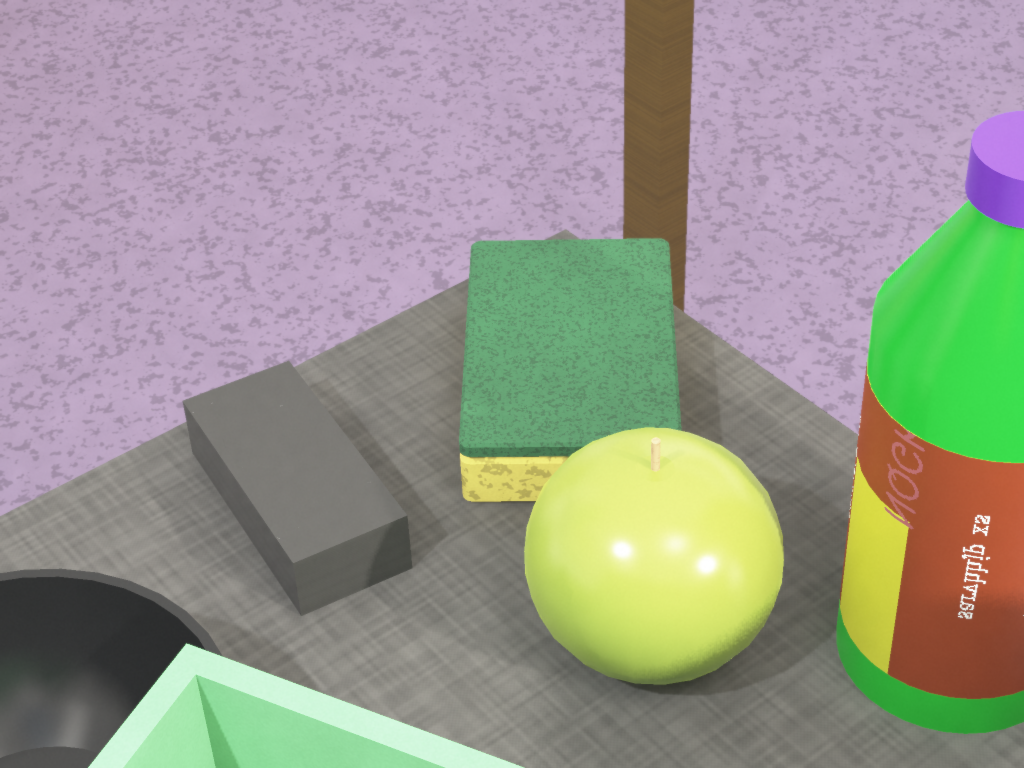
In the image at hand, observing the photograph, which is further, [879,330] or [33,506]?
[33,506]

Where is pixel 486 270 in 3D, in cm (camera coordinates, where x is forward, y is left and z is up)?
(66.0, 0.9, 3.9)

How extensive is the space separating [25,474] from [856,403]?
0.779m

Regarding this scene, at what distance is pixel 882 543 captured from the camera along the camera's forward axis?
0.509 meters

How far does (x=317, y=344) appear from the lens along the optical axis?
1.915m

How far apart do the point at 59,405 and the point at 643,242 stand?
4.214ft

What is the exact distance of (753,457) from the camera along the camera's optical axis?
0.624 meters

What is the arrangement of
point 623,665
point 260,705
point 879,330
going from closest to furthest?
1. point 260,705
2. point 879,330
3. point 623,665

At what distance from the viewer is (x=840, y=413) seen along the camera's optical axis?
181.3 cm

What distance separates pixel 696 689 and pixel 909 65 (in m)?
1.825

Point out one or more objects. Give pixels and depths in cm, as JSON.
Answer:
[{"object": "block", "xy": [298, 487], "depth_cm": 58.7}]

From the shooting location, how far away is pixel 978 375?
0.459 meters

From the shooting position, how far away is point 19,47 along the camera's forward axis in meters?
2.365

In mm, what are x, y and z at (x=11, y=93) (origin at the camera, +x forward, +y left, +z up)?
(2286, 593, 344)

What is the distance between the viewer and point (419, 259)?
2.015 meters

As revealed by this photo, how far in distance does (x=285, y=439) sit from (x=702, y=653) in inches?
6.20

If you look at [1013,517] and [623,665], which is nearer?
[1013,517]

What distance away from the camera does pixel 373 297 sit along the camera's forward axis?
6.460ft
